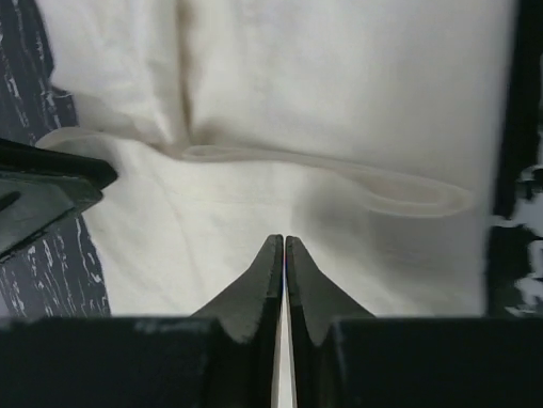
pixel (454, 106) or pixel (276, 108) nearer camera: pixel (454, 106)
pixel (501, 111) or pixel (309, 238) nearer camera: pixel (501, 111)
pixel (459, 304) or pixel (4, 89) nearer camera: pixel (459, 304)
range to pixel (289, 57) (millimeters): 143
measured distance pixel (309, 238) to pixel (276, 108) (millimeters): 52
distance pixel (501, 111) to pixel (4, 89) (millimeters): 386
